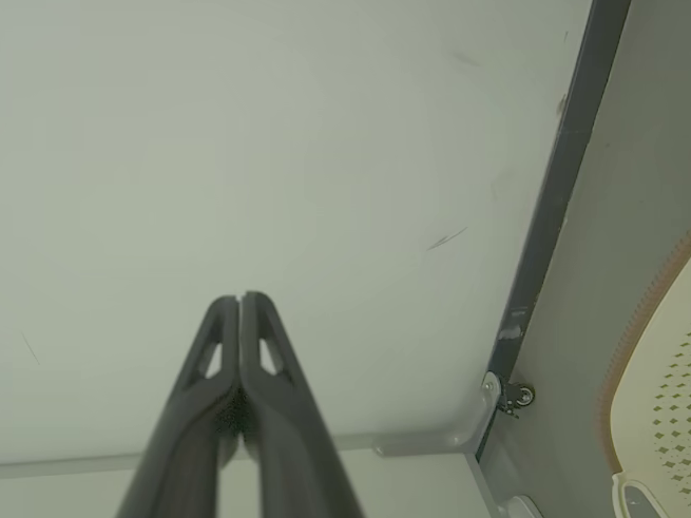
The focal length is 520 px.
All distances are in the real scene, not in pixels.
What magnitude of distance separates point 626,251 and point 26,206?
76.0 cm

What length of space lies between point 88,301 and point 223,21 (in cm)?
43.2

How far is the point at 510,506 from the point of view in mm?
976

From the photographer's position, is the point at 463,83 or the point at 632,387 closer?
the point at 632,387

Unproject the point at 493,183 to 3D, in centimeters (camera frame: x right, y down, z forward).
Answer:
(19.5, -10.2, 78.3)

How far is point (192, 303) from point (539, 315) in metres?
0.559

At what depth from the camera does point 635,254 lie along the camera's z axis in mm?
720

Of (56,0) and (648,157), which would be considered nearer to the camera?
(56,0)

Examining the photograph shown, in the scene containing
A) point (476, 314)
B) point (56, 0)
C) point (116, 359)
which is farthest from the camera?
point (476, 314)

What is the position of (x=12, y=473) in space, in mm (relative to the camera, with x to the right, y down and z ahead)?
(-624, 411, 853)

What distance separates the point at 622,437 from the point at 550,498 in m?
0.463

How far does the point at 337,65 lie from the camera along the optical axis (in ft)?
2.073

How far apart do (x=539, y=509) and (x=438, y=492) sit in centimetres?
16.5

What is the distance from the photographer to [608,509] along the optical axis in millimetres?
789

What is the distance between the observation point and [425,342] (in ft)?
3.075

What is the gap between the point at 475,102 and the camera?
0.708 metres

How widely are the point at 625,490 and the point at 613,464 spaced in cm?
2.3

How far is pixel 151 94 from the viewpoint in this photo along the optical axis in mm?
585

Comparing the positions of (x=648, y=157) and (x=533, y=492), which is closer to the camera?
(x=648, y=157)

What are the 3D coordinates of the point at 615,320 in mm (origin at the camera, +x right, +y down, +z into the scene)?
(341, 81, 762)

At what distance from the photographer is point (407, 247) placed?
2.662ft

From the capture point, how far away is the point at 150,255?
27.72 inches

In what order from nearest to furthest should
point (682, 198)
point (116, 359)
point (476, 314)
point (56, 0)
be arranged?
point (56, 0) → point (682, 198) → point (116, 359) → point (476, 314)
